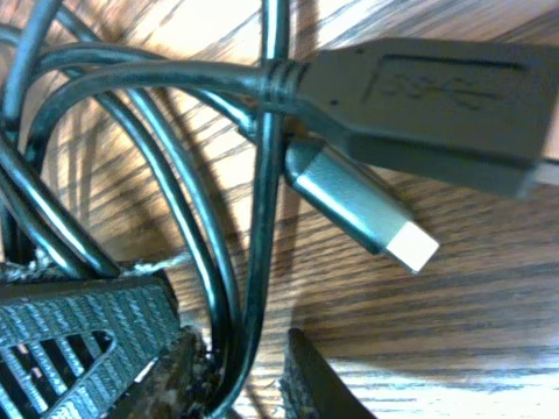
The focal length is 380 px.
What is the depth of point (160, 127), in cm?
9.1
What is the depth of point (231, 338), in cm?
9.8
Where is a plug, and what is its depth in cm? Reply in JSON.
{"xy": [431, 108], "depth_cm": 5.0}
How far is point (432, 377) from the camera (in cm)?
8.4
